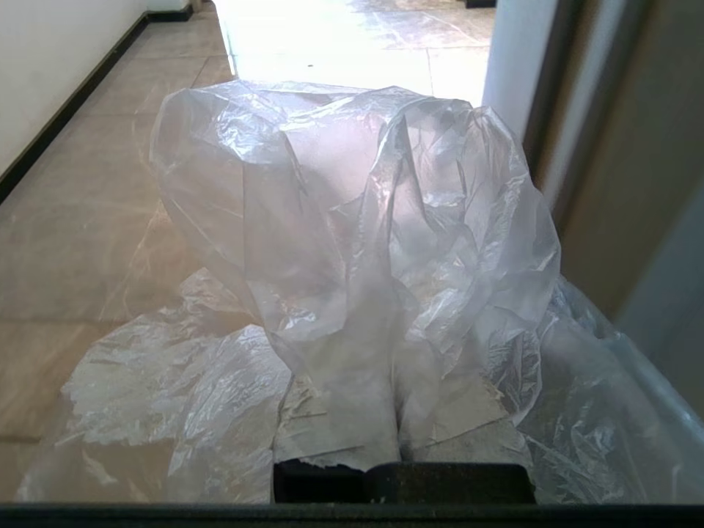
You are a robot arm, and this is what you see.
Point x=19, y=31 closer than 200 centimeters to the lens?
Yes
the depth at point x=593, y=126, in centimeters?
Around 30.6 centimeters.
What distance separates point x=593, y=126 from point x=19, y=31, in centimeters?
They're about 158.7 centimeters apart.
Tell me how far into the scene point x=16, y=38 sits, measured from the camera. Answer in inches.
That's 51.1 inches.
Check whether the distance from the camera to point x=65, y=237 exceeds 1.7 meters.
No
